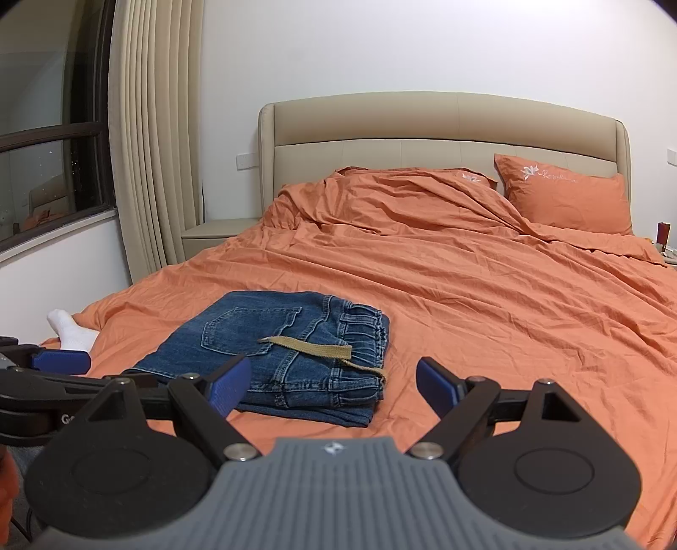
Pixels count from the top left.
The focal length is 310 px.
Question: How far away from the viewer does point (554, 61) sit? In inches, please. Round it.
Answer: approx. 41 in

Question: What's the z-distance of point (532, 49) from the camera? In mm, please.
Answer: approx. 1053 mm

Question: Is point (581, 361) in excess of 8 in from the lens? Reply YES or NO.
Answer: YES

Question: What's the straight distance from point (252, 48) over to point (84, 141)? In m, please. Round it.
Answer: approx. 1.11 m

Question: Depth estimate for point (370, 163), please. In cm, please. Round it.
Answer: approx. 140 cm

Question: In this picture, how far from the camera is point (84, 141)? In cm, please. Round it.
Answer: approx. 119 cm

